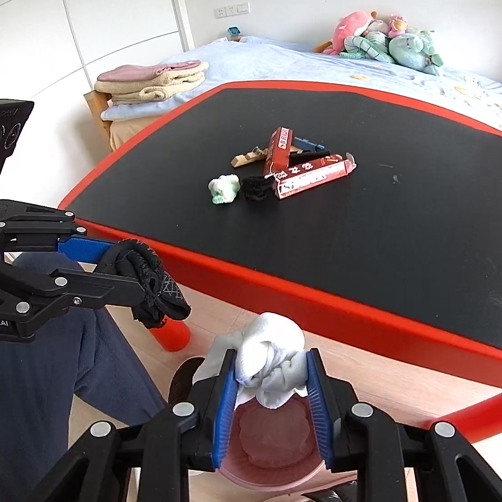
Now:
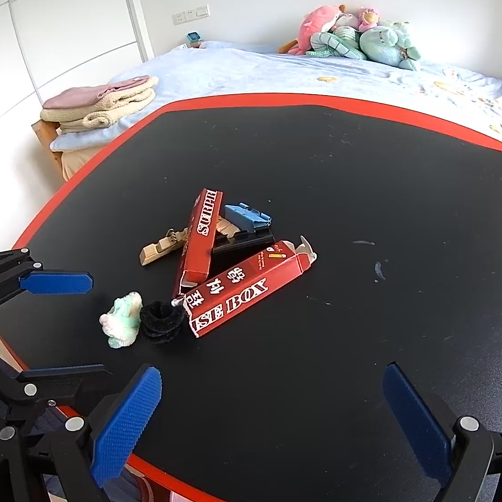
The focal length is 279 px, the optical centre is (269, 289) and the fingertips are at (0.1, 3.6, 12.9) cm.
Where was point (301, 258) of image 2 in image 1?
[347, 164]
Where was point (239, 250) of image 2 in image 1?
[308, 156]
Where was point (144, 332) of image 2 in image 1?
[244, 190]
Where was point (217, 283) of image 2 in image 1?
[295, 168]
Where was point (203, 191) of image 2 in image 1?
[278, 128]
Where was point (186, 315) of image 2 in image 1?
[276, 182]
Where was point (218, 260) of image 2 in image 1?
[294, 160]
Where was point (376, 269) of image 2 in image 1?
[394, 178]
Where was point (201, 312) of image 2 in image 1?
[285, 181]
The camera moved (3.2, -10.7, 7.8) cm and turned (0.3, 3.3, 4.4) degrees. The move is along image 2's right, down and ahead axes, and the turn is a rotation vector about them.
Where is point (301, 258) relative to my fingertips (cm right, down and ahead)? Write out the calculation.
Same point in image 1: (347, 164)
Lens distortion: too large to triangulate
Depth by eye ≈ 17.1 cm
Right of the camera = (x − centre x) × depth ÷ focal length = (301 − 269) × 17.1 ÷ 279 = 2.0 cm
Down from the camera = (y − centre y) × depth ÷ focal length = (258 − 289) × 17.1 ÷ 279 = -1.9 cm
Offset = (right, down, depth) − fingertips = (2.0, -1.9, 17.1) − (0.1, 3.6, 12.9) = (1.9, -5.5, 4.2) cm
Between the fingers? no
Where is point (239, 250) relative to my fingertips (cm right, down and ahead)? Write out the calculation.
Same point in image 1: (308, 156)
Lens distortion: too large to triangulate
Depth by eye ≈ 17.4 cm
Right of the camera = (x − centre x) × depth ÷ focal length = (239 − 269) × 17.4 ÷ 279 = -1.9 cm
Down from the camera = (y − centre y) × depth ÷ focal length = (250 − 289) × 17.4 ÷ 279 = -2.4 cm
Offset = (right, down, depth) − fingertips = (-1.9, -2.4, 17.4) − (0.1, 3.6, 12.9) = (-2.0, -6.0, 4.5) cm
Between the fingers? no
